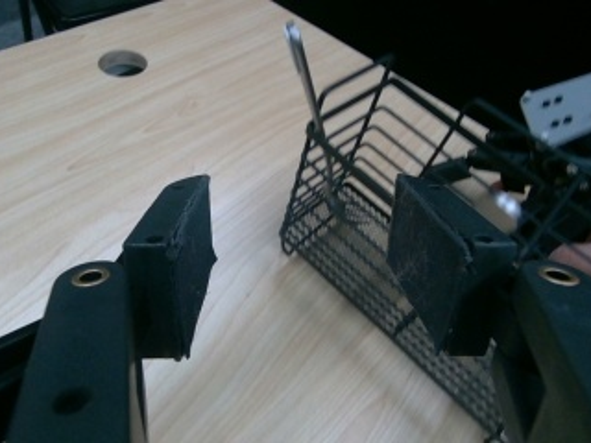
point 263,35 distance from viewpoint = 499 mm.
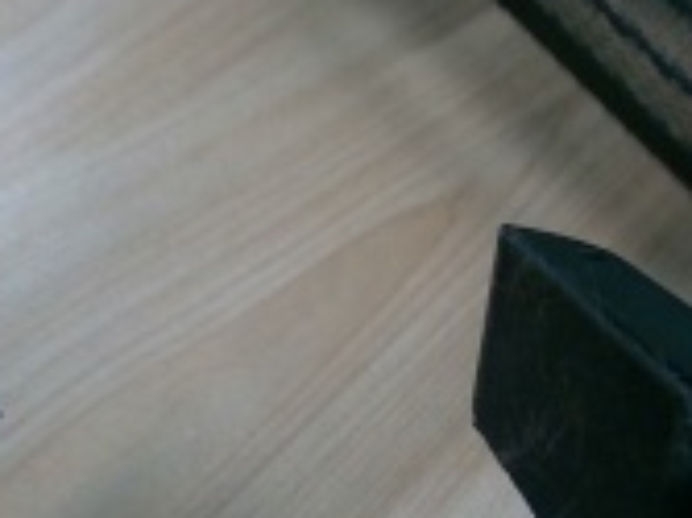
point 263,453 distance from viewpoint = 147 mm.
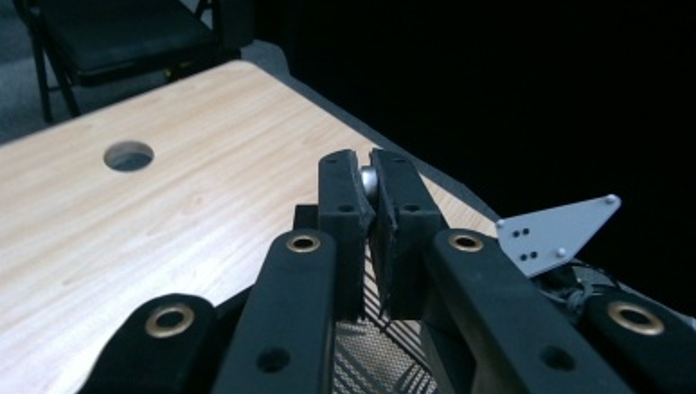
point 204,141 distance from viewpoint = 460 mm.
